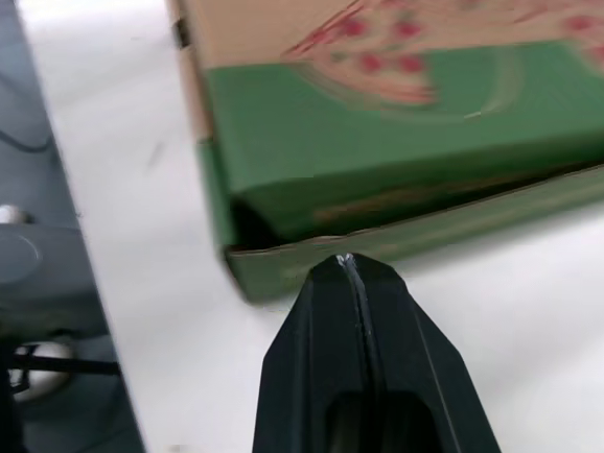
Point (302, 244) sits 11 centimetres from the camera.
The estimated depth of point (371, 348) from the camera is 6 centimetres.
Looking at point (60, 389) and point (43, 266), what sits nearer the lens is point (43, 266).
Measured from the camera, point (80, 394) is 82 centimetres away.
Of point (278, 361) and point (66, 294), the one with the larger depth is point (66, 294).
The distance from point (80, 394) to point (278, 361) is 92 centimetres.
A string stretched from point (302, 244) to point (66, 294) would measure 32 centimetres.
